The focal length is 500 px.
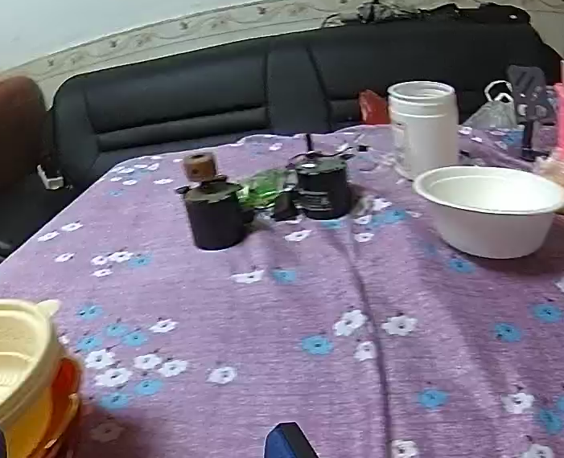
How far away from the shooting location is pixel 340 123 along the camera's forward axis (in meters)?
1.537

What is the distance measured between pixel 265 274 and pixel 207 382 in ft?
0.436

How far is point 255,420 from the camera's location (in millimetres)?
293

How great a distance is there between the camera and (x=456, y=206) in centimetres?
39.1

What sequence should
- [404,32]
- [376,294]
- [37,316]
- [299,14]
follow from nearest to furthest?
[37,316], [376,294], [404,32], [299,14]

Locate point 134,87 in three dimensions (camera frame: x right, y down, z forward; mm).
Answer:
(-486, -507, 1630)

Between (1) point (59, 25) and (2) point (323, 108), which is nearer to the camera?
(2) point (323, 108)

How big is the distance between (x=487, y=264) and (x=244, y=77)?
1.295m

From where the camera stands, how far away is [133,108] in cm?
162.7

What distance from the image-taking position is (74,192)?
161.6cm

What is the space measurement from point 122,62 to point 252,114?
0.630m

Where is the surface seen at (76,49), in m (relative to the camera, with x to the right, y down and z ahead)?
(-0.782, -0.759, 1.797)

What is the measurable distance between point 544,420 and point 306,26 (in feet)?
5.491

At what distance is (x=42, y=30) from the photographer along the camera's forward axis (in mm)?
1765

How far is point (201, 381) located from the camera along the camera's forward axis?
1.086 ft

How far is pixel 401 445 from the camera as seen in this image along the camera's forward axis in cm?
26.4

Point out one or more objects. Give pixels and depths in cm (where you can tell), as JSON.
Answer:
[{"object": "black pot", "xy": [323, 187], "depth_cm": 52.8}, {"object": "white bowl", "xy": [496, 211]}, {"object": "white jar", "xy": [423, 127], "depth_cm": 55.9}, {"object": "dark mug", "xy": [218, 219], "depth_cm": 49.6}]

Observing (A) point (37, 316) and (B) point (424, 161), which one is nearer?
(A) point (37, 316)
